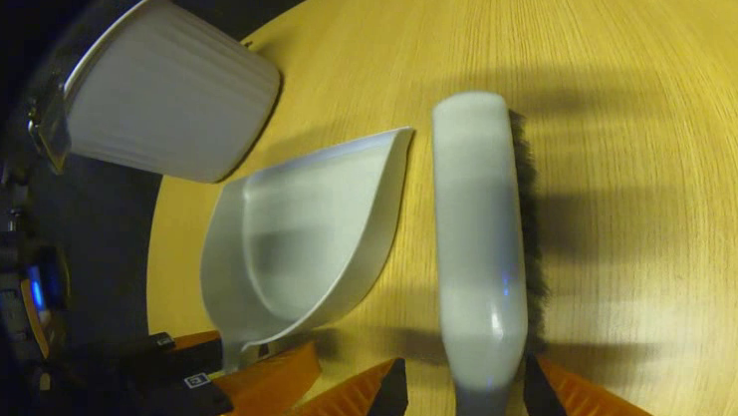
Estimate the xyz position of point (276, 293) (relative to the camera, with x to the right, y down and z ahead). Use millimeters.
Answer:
(-72, 69, 225)

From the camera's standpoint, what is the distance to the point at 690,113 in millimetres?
98

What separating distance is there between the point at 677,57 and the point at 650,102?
0.181 feet

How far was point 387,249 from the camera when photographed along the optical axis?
0.581ft

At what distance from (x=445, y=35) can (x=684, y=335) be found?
261mm

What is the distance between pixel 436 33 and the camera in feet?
0.669

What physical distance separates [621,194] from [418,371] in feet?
0.503

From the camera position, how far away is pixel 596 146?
128 millimetres

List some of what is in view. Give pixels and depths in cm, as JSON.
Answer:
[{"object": "desk", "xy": [713, 180], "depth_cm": 8.7}, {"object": "dustpan", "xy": [305, 239], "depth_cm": 21.8}, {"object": "grey broom", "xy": [479, 229], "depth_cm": 11.5}]

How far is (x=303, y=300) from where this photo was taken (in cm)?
20.8

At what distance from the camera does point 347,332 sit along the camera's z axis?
18.7 cm

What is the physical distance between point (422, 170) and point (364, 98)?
0.087 m

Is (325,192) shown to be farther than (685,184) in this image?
Yes

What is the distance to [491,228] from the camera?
0.373 ft

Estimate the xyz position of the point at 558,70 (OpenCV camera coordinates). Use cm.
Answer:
(10.2, -9.7, 14.7)

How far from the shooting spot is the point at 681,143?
0.328ft

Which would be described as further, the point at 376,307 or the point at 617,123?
the point at 376,307
